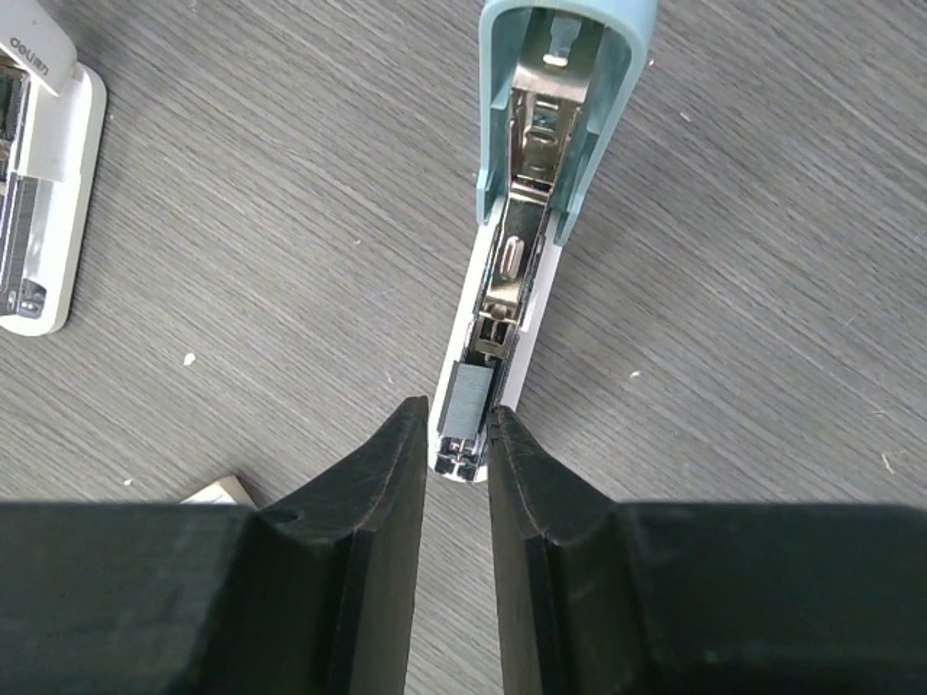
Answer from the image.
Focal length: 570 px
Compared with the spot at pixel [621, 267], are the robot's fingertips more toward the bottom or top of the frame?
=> bottom
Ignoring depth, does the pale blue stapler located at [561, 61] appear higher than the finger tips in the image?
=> yes
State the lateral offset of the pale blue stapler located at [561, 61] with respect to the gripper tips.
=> 21 mm to the right
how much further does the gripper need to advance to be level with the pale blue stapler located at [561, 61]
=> 27 mm
